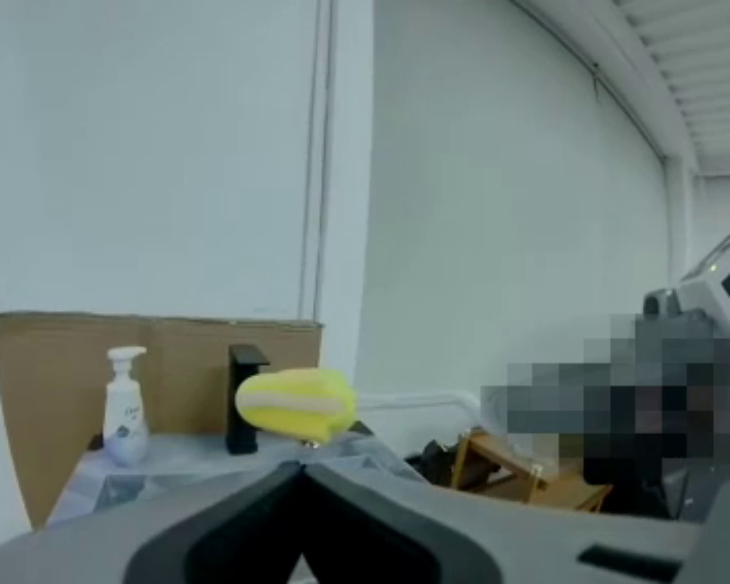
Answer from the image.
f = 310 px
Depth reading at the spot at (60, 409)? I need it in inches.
about 14.0 inches
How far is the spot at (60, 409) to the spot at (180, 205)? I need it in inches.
about 16.9 inches
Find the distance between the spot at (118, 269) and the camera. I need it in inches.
about 16.8 inches
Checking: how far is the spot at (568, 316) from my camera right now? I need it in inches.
about 60.4 inches
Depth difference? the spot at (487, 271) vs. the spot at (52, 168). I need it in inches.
about 31.3 inches
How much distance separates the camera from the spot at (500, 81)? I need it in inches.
about 47.1 inches
